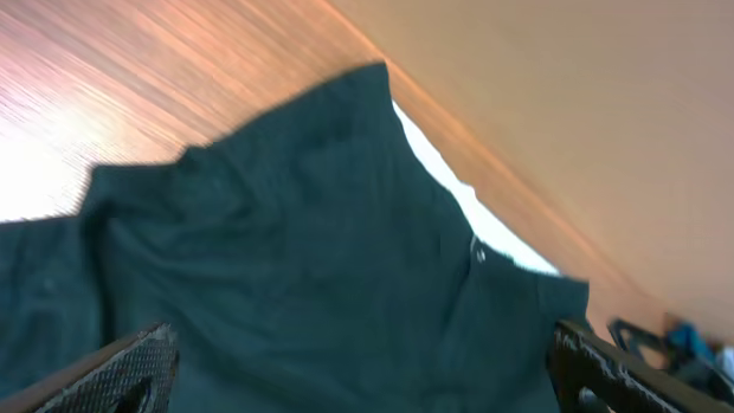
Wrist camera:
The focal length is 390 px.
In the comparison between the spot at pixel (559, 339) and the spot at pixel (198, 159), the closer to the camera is the spot at pixel (559, 339).
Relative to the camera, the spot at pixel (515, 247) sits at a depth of 49.9cm.
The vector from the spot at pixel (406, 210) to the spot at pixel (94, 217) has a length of 27.9cm.
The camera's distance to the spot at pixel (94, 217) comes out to 26.3cm.
